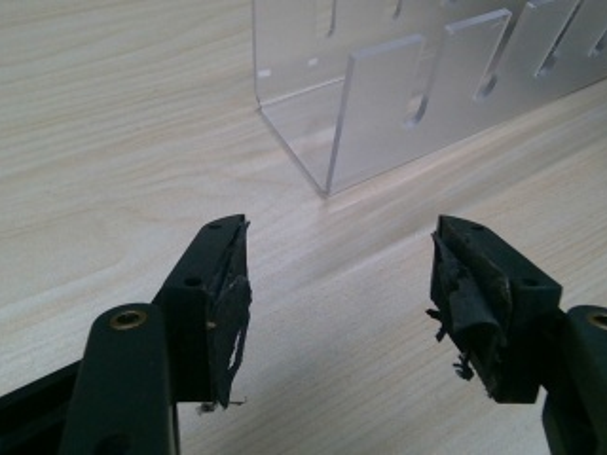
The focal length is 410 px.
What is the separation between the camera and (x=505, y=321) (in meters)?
0.072

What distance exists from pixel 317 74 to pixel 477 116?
7.9 cm

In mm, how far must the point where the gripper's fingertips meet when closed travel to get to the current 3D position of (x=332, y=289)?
44

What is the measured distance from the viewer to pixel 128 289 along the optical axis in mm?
147

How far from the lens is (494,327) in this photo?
0.074m

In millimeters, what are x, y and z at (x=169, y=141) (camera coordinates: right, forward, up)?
(-62, 189, 40)

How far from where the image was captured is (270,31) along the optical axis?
0.171 m

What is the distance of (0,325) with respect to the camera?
0.137 metres

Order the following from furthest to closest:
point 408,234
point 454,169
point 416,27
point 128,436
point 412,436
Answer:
point 416,27
point 454,169
point 408,234
point 412,436
point 128,436

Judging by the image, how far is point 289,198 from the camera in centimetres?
17.5

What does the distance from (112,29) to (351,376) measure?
229mm

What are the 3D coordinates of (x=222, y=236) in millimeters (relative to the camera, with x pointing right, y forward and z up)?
(-18, 91, -2)

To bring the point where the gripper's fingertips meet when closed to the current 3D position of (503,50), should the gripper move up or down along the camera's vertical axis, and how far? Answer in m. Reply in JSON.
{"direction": "up", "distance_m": 0.074}

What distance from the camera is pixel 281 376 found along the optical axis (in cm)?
13.4

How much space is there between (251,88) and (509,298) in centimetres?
17.8

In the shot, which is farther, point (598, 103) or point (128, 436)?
point (598, 103)

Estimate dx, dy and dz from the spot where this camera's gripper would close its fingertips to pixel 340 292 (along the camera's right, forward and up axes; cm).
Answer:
(0.3, 4.0, -1.8)

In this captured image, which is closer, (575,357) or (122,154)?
(575,357)

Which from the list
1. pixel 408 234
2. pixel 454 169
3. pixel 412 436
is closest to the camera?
pixel 412 436

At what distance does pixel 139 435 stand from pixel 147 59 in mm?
218

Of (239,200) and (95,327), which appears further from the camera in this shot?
(239,200)

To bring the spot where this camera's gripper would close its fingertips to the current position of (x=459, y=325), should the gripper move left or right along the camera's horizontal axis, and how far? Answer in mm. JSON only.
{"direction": "right", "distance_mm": 19}

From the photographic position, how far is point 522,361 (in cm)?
7.3

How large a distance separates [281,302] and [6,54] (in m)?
0.203

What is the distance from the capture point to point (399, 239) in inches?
6.59

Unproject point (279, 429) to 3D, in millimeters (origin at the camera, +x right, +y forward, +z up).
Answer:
(-7, 125, -62)

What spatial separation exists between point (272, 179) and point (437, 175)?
76 millimetres
